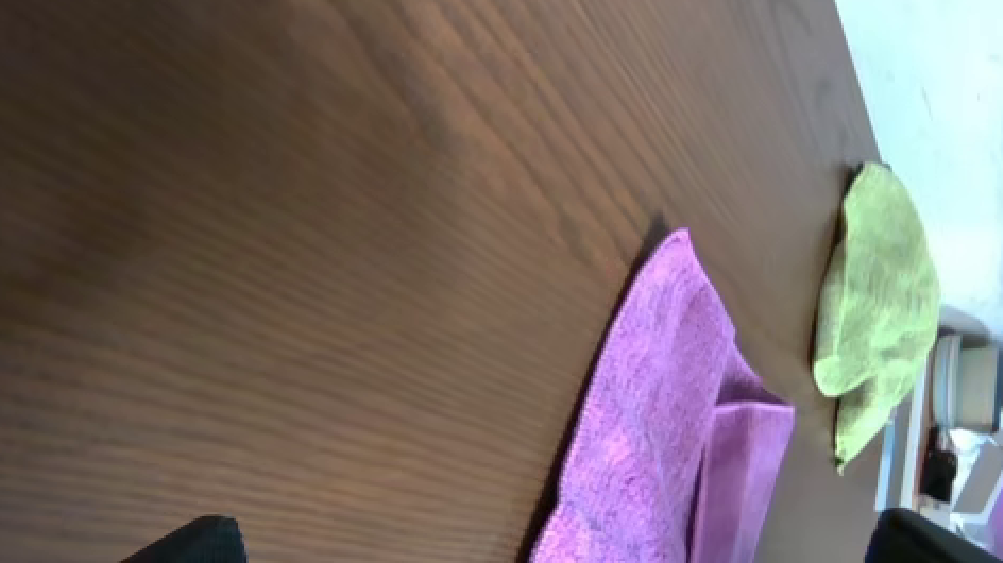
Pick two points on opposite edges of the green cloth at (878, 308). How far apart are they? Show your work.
Real span ≈ 27.2 cm
Endpoints: (865, 445), (892, 174)
Span in the image = √((892 − 865)² + (445 − 174)²) = 272 px
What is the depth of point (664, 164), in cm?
33.9
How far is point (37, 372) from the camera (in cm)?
13.0
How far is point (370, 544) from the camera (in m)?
0.202
